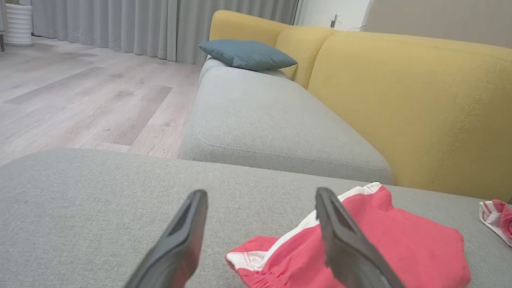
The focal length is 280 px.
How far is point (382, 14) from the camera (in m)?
1.526
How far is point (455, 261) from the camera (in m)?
0.279
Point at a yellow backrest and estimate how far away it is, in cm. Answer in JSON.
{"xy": [455, 104], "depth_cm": 62.8}
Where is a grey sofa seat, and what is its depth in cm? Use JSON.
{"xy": [20, 257], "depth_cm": 22.9}
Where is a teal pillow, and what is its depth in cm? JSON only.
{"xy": [250, 55], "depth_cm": 161.6}
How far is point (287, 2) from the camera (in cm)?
332.7
